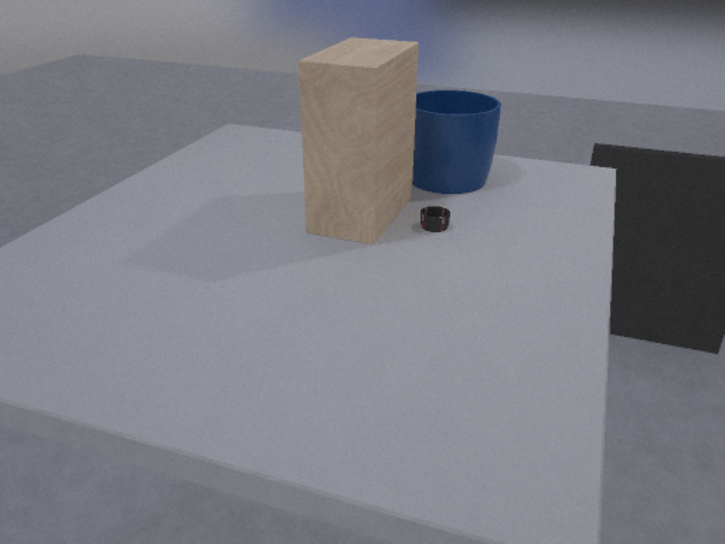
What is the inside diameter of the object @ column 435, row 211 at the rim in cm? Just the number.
3.0
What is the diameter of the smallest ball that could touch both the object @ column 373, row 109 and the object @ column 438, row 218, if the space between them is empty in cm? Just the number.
3.3
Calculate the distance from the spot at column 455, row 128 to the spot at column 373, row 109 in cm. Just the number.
18.7
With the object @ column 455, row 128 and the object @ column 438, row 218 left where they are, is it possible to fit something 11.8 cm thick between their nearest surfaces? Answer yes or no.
no
